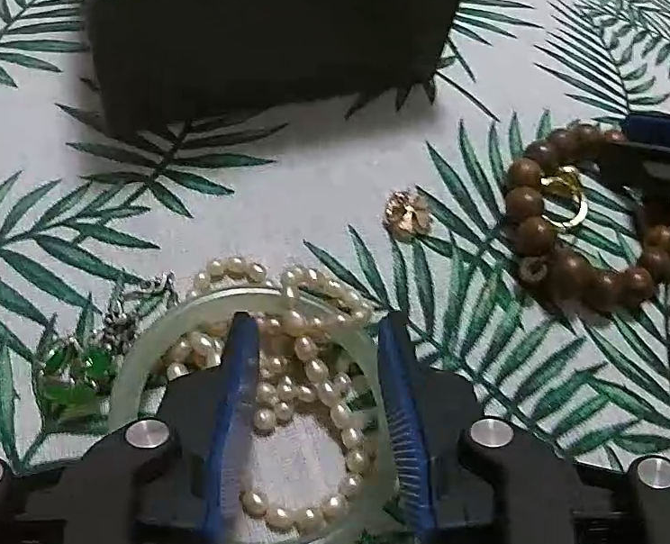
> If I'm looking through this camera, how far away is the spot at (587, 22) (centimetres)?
26.5 centimetres
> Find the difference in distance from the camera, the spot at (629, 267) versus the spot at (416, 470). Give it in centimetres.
9.3 centimetres
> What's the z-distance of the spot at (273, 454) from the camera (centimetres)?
13.3 centimetres
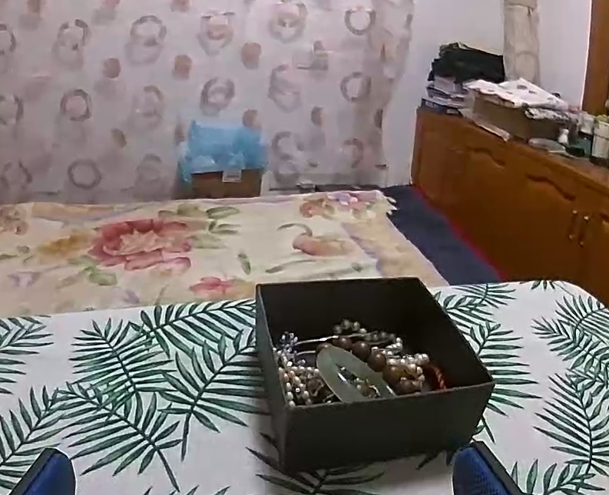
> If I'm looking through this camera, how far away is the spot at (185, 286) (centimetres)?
99.1 centimetres
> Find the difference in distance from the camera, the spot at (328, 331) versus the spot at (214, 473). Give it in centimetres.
11.4 centimetres
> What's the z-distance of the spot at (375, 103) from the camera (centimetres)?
222.7 centimetres
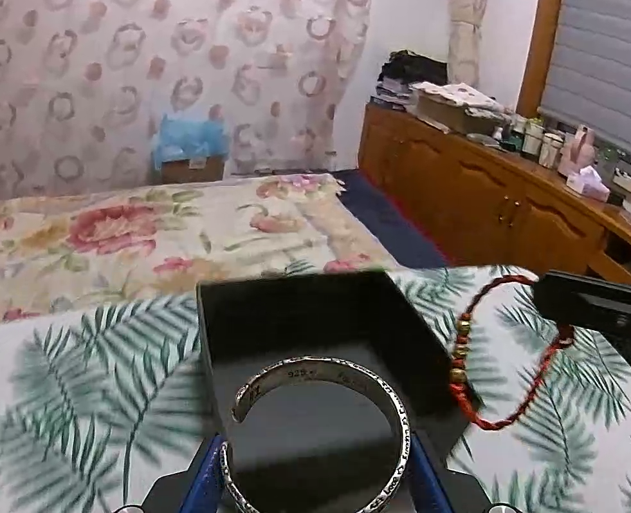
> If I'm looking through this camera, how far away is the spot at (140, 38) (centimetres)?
157.5 centimetres
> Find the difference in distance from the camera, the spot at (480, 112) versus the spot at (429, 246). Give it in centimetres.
45.5 centimetres
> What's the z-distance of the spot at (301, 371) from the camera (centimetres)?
13.0 centimetres
